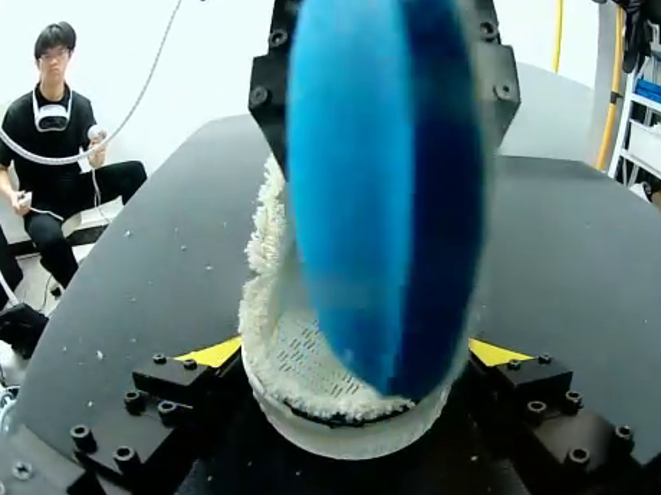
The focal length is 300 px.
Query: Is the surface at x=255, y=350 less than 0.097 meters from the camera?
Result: yes
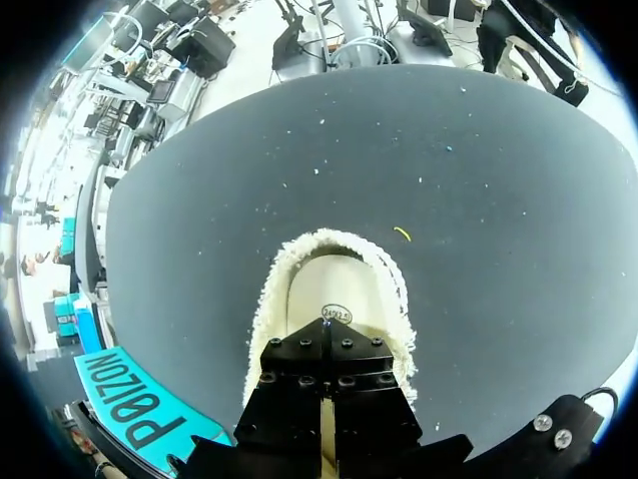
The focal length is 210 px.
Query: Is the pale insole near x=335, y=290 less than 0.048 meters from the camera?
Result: no
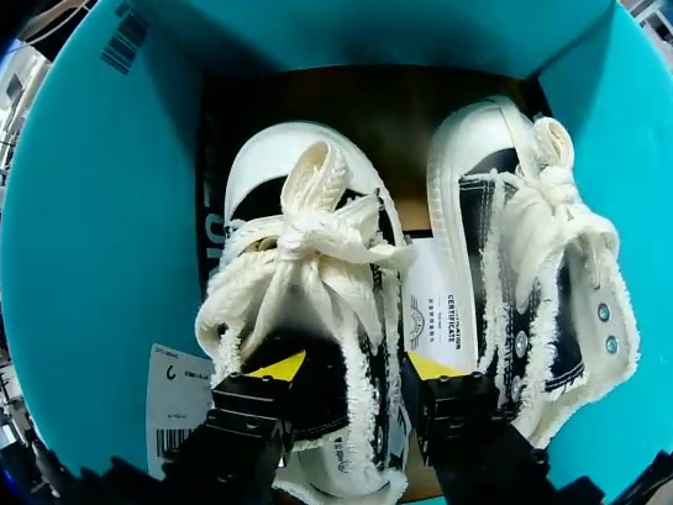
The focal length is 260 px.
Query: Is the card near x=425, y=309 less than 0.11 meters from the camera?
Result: no
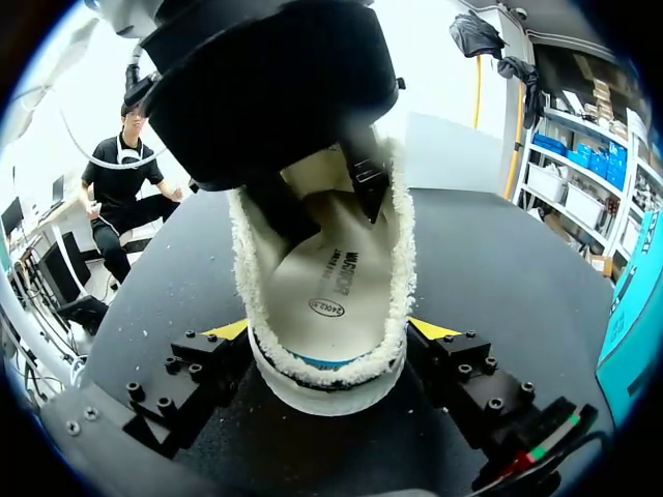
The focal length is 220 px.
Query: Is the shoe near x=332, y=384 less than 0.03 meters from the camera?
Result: no
